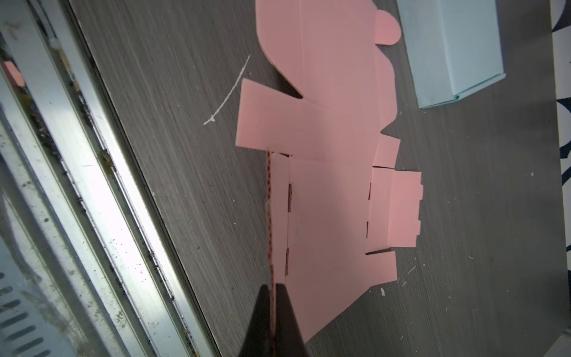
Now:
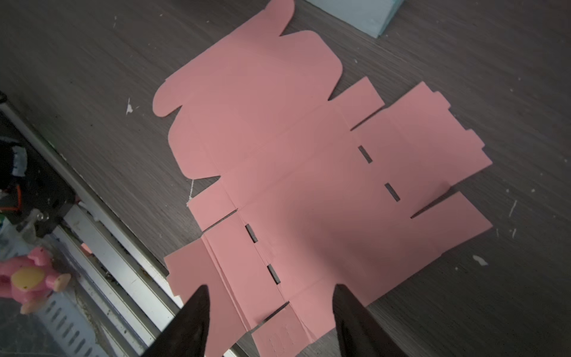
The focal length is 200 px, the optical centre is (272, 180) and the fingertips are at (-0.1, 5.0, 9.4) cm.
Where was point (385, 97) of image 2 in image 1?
[400, 160]
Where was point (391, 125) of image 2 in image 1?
[390, 184]
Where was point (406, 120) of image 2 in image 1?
[398, 188]
